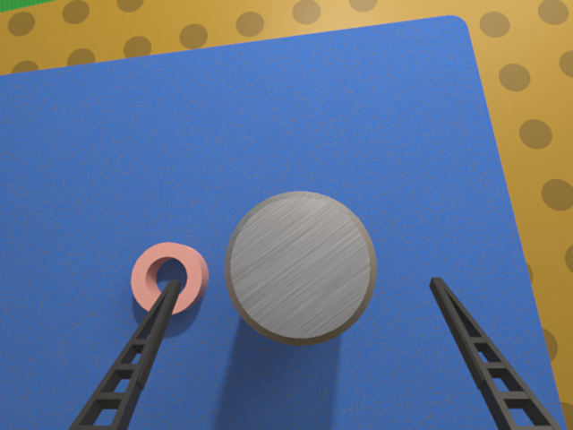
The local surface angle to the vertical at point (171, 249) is 90 deg.
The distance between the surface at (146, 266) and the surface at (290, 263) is 5.7in.
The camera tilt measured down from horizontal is 79 deg.
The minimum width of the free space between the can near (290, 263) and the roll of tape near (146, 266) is 1.4in.
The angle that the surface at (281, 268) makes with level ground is 0 deg.
